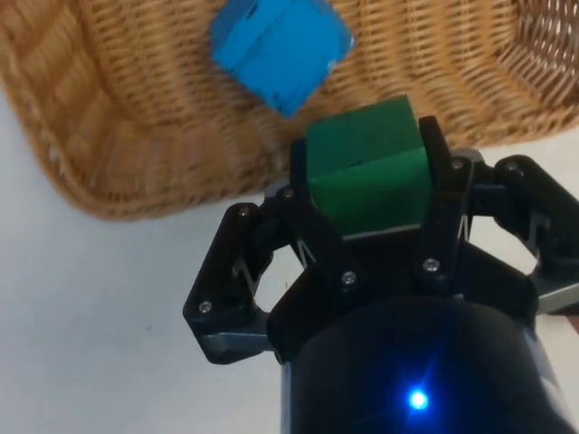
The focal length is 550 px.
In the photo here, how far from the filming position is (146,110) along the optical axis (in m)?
0.326

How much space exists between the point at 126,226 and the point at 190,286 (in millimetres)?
68

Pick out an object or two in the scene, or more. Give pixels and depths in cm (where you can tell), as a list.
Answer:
- blue block (280, 47): 26.0 cm
- woven basket wall (136, 146): 32.4 cm
- green block (366, 167)

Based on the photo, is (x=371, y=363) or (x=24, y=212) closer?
(x=371, y=363)

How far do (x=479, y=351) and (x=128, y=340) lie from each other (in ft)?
1.246

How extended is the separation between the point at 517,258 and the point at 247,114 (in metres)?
0.244

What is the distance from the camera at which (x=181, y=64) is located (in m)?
0.313

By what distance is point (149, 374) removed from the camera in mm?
466

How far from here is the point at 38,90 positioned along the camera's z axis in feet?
0.882

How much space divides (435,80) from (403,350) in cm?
25.1

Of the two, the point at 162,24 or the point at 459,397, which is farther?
the point at 162,24

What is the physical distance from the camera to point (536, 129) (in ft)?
0.983

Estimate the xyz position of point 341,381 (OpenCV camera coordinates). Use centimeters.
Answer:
(1.0, 3.1, 11.1)

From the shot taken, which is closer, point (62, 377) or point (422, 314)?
point (422, 314)

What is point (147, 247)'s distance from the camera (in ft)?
1.297

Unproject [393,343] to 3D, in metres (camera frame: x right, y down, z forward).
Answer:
(0.021, 0.024, 0.113)

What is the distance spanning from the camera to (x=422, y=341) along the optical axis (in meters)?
0.111

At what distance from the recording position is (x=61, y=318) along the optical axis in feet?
1.393
